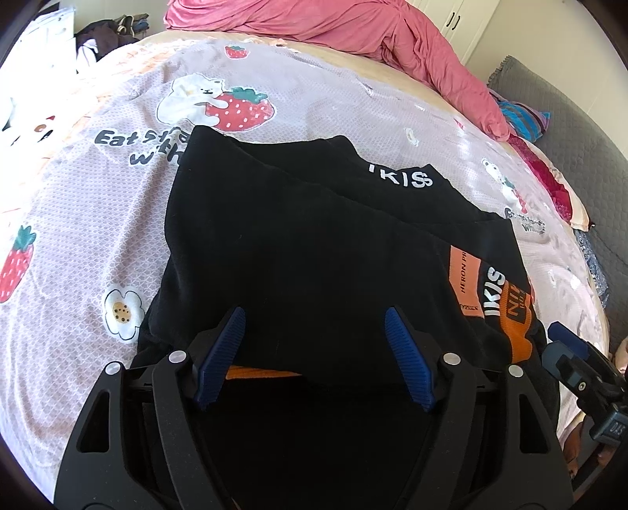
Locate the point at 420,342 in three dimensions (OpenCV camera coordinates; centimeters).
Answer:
(3.9, 3.3, 7.7)

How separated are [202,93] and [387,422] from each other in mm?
386

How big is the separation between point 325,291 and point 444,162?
321 mm

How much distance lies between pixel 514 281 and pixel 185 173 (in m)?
0.34

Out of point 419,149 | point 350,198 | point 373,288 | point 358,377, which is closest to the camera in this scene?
point 358,377

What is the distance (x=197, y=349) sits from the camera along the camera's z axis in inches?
2.83

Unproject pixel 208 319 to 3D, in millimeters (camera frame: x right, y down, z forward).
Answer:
(-50, 33, 103)

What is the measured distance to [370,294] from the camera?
14.8 cm

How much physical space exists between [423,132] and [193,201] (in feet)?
1.31

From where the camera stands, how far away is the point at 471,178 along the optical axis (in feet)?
1.10

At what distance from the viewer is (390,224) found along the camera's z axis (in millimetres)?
197

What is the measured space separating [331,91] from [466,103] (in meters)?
0.77

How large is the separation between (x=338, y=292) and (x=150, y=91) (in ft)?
1.13

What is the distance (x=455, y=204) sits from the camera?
25.5 centimetres

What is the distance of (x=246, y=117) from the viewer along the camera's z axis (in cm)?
24.3

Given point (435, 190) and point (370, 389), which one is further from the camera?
point (435, 190)

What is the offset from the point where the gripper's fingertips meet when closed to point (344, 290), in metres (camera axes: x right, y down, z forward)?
(0.019, -0.010, 0.013)

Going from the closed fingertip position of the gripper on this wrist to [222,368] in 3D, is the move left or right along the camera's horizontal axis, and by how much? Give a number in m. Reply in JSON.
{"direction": "left", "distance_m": 0.032}

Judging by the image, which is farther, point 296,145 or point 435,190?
point 435,190

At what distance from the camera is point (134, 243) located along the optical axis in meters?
0.13

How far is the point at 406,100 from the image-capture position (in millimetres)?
475

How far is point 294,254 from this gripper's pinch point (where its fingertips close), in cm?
3.8

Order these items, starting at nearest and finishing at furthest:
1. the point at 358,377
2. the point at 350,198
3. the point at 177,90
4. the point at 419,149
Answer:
the point at 358,377 < the point at 350,198 < the point at 177,90 < the point at 419,149

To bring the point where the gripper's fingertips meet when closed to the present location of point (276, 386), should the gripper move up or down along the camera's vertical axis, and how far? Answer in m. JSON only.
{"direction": "down", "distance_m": 0.035}

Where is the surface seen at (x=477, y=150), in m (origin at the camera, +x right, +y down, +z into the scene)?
(0.391, -0.236, 0.443)

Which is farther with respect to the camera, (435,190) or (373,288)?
(435,190)

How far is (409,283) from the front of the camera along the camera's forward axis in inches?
6.43
